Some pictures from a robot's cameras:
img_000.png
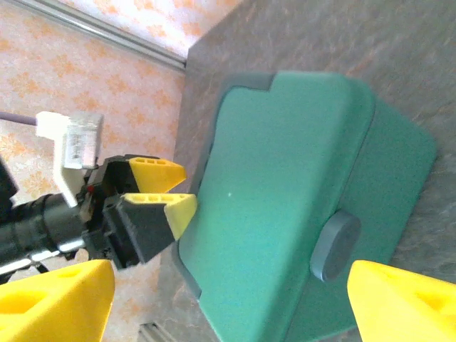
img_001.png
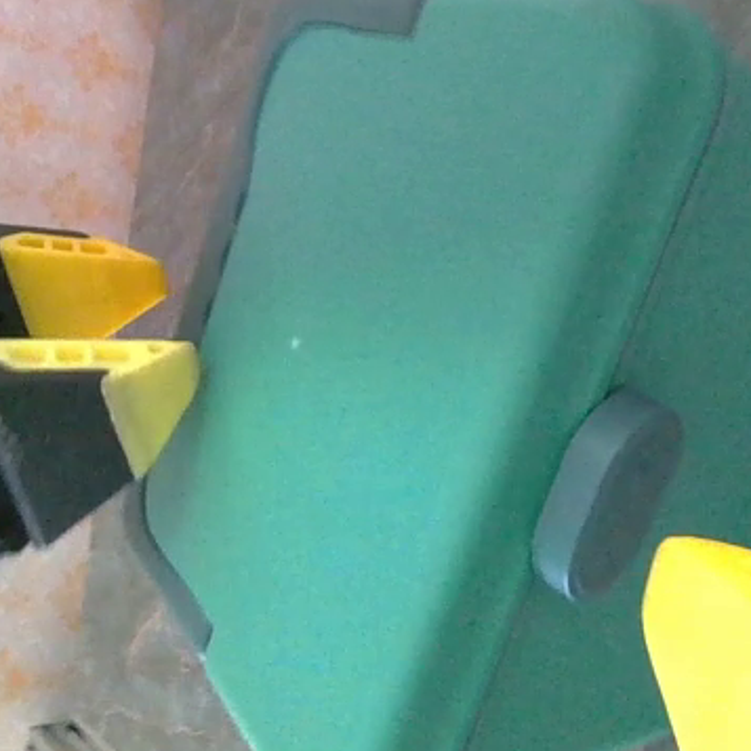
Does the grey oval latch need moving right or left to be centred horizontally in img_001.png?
left
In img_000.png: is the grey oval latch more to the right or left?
right
